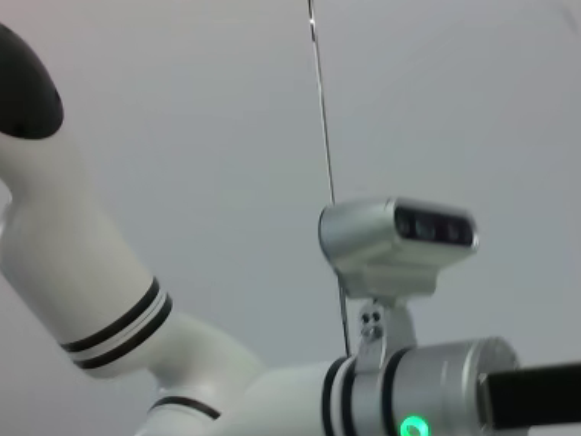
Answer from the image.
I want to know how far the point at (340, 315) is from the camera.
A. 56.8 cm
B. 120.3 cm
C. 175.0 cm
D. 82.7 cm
D
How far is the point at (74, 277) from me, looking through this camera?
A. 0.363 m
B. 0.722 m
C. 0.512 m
C
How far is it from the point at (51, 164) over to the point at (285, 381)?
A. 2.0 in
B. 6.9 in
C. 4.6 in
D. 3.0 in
B
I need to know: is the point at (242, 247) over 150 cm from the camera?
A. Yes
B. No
B
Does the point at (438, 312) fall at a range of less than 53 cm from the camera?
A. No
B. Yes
A
